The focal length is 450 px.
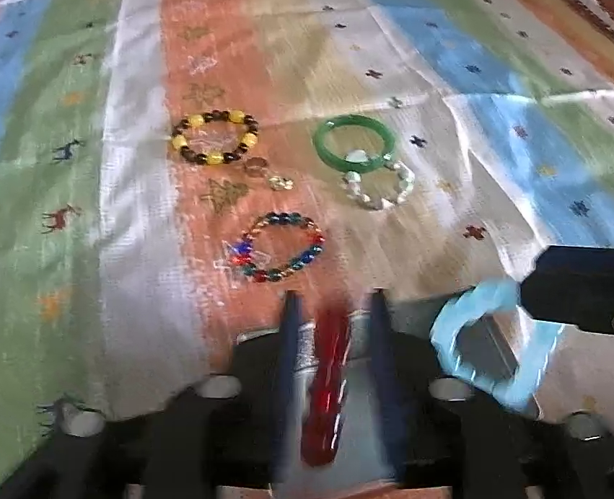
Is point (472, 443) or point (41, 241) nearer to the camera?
point (472, 443)

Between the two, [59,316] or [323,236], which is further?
[323,236]

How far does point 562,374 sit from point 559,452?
25.7 cm

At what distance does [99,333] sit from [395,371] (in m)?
0.244

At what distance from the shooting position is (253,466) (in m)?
0.069

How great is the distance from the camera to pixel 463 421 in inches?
2.76

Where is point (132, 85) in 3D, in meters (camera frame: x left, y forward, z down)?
(0.190, 0.426, -0.171)

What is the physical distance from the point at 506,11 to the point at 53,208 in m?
0.761

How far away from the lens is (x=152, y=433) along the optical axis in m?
0.069

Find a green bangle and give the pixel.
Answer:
(353,142)

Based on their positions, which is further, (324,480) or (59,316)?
(59,316)

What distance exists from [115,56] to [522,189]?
476 millimetres

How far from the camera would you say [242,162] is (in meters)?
0.380

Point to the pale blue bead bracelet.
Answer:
(496, 346)

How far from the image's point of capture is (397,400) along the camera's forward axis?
7.9cm

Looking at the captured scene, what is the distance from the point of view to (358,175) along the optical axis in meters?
0.379

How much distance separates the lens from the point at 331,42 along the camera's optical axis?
505 millimetres

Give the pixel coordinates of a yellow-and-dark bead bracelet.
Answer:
(216,138)

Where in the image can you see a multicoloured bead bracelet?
(281, 246)

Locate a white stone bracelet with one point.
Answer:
[380, 187]

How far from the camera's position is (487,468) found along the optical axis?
0.197 ft

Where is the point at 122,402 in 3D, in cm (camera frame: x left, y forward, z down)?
(11.4, 24.6, 9.6)
